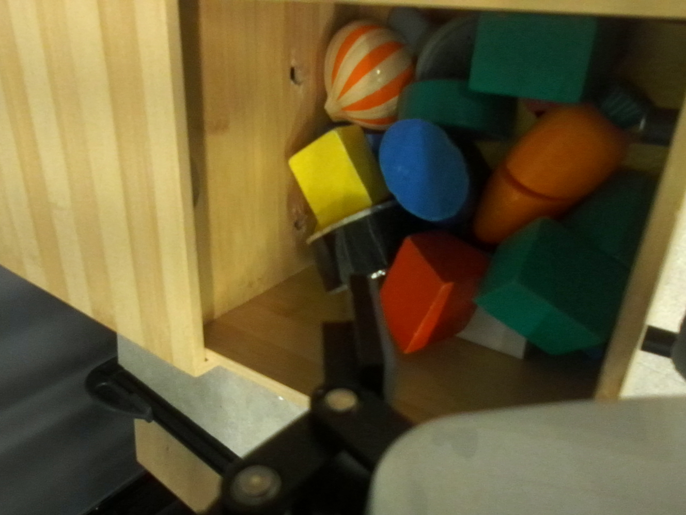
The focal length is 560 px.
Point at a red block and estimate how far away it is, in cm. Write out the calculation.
Pixel: (428, 294)
Edge pixels: (401, 352), (457, 237)
Span in pixels = sqrt((457 - 401)^2 + (352 - 237)^2) = 128 px
Actual span ≈ 5.4 cm
Distance from the camera = focal length * actual span / span in pixels = 560 * 5.4 / 128 = 23.6 cm
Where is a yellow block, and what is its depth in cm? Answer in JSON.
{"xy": [338, 176], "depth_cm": 26.2}
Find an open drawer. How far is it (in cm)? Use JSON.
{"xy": [668, 221], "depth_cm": 13.4}
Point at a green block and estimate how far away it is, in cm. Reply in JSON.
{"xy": [551, 285], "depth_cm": 20.2}
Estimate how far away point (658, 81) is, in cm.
23.5
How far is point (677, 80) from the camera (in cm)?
23.1
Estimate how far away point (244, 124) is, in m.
0.254
